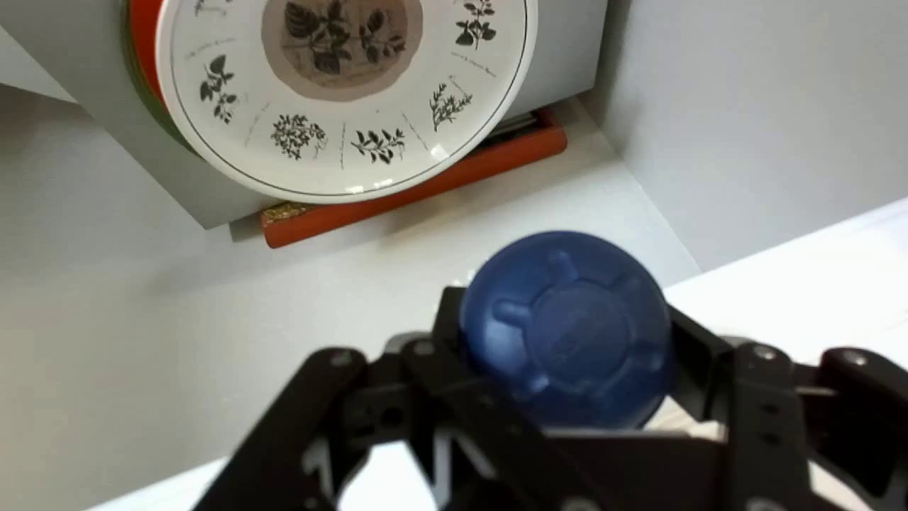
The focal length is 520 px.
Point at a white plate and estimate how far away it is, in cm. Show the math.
Location: (335, 96)
Opposite edges: (165, 101), (511, 101)
Apparent size = 511 - 165 = 346 px
Physical size: about 33.6 cm
Depth = focal length * physical size / apparent size = 520 * 33.6 / 346 = 50.5 cm
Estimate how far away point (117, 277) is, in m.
0.71
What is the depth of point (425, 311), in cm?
65.5
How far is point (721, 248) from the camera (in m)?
0.61
